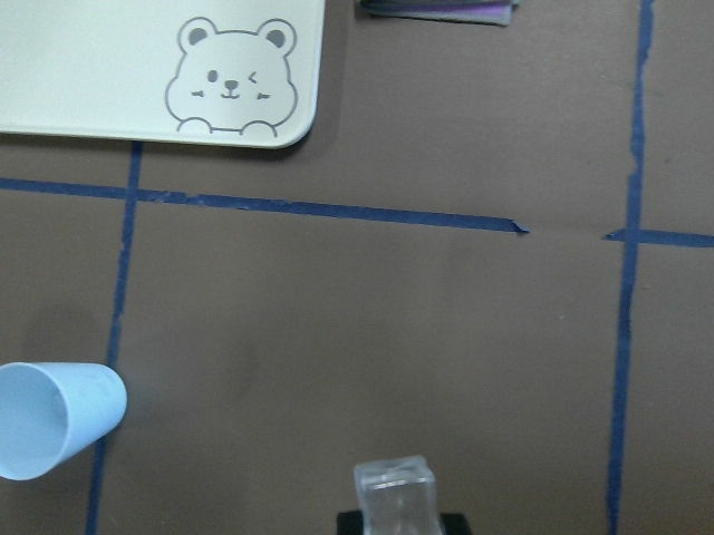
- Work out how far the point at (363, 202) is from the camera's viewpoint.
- Roughly 0.406 metres.
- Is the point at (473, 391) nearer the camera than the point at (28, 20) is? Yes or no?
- Yes.
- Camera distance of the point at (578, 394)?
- Roughly 0.375 metres.
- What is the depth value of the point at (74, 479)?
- Roughly 0.421 metres.
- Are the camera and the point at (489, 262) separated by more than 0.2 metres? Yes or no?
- Yes.
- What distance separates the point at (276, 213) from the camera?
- Roughly 0.414 metres.
